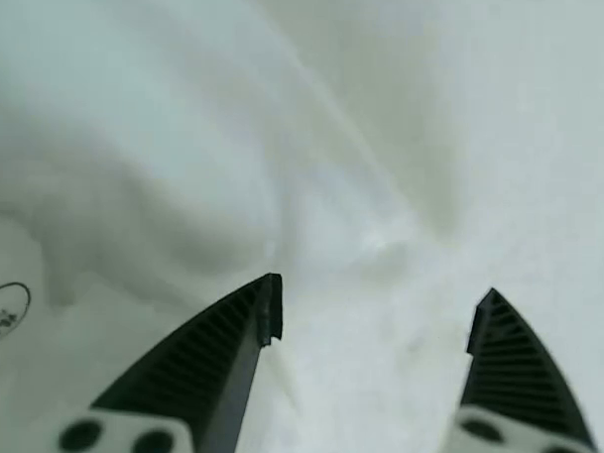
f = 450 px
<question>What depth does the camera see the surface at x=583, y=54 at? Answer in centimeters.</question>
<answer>12.3</answer>
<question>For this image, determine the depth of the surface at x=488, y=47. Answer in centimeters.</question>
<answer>12.4</answer>
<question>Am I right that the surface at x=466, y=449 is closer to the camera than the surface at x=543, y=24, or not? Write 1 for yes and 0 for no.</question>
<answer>1</answer>
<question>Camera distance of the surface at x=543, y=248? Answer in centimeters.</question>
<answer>14.4</answer>
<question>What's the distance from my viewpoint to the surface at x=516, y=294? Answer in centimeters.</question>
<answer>15.0</answer>
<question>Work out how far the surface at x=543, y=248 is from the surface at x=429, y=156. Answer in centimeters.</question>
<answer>4.9</answer>
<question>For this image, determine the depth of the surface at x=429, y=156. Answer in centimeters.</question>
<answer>13.5</answer>
